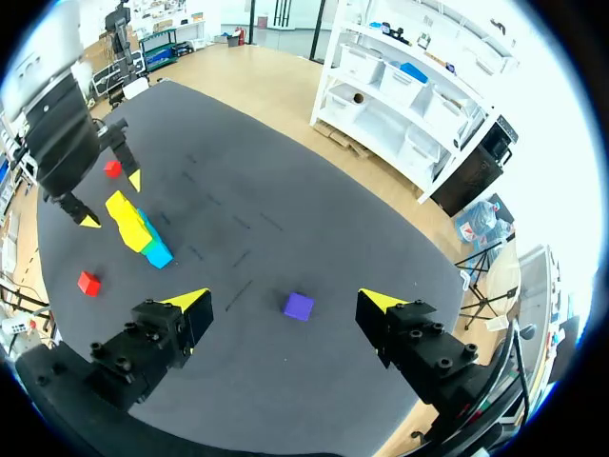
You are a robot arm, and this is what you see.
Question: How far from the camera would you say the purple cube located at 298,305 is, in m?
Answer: It's 0.235 m away.

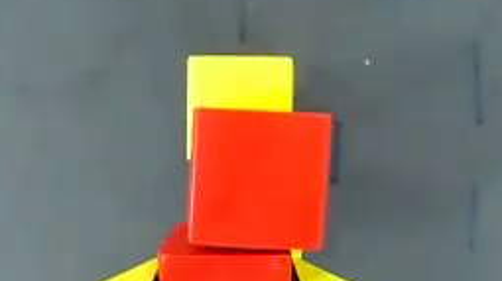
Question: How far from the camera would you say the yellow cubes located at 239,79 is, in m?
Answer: It's 0.117 m away.

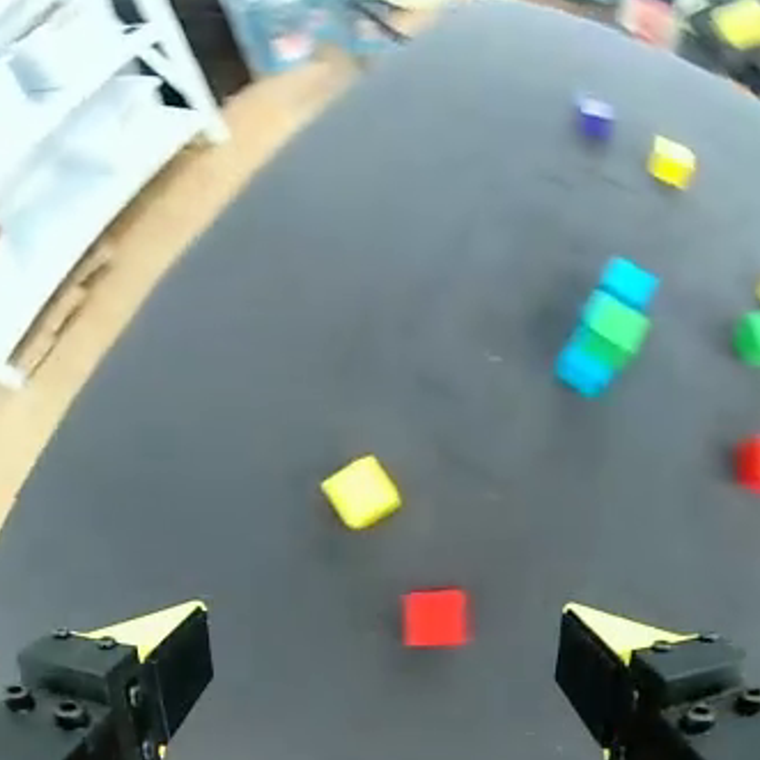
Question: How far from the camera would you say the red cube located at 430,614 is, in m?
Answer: It's 0.255 m away.

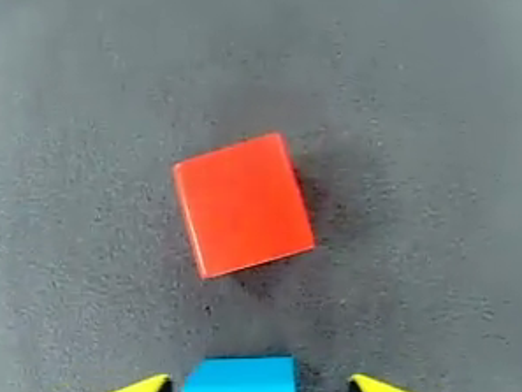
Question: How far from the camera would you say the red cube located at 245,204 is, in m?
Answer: It's 0.086 m away.

